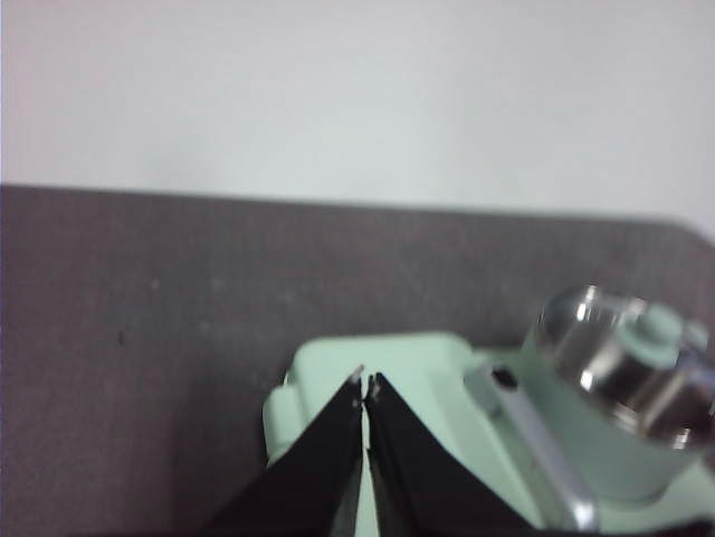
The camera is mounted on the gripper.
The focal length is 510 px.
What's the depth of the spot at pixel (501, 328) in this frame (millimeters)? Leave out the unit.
639
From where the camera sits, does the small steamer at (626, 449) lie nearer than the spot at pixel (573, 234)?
yes
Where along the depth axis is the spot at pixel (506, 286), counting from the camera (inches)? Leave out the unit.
28.2
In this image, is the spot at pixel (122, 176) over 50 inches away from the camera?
no
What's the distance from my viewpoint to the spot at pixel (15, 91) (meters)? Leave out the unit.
0.581
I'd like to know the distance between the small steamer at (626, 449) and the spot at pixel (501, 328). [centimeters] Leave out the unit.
28.7
